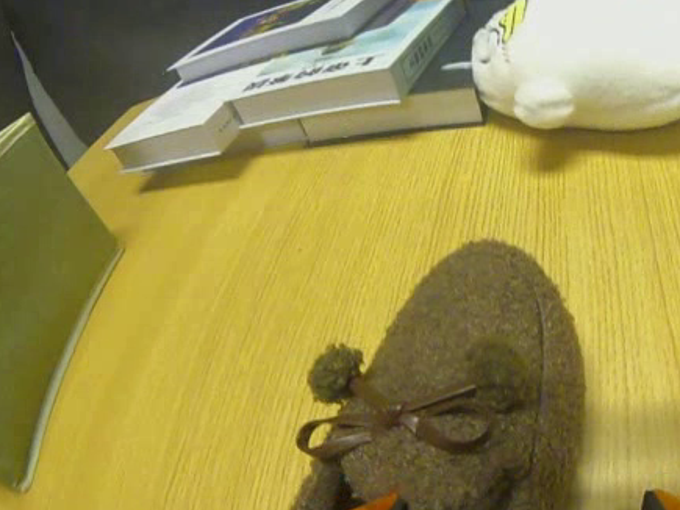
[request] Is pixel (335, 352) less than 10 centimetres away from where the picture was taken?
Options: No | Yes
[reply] No
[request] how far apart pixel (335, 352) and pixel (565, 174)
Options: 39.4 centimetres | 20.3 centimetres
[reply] 20.3 centimetres
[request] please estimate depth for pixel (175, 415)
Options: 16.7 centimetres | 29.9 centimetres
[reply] 29.9 centimetres
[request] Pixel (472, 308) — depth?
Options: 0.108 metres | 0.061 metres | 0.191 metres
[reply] 0.191 metres
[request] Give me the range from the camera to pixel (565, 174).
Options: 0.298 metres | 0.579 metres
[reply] 0.298 metres
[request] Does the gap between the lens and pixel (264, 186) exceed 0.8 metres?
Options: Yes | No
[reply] No
